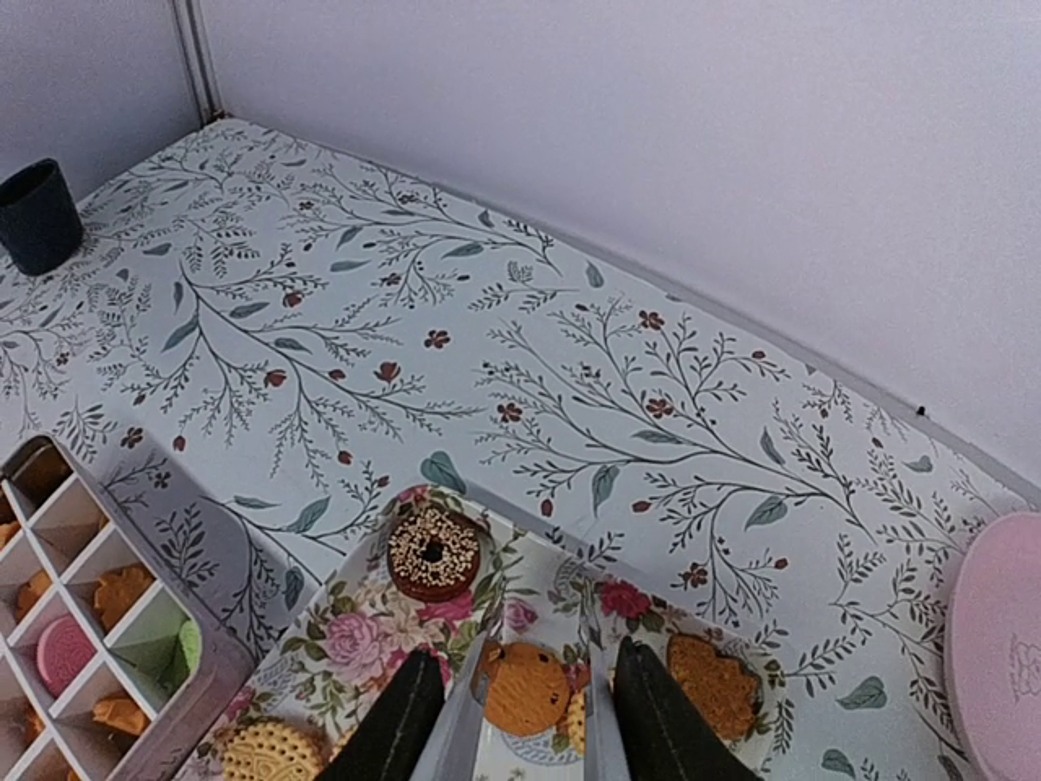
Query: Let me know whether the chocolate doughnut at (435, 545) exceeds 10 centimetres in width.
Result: no
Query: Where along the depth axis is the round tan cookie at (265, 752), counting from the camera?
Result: Roughly 0.183 metres.
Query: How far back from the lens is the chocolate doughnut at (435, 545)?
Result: About 0.247 metres from the camera.
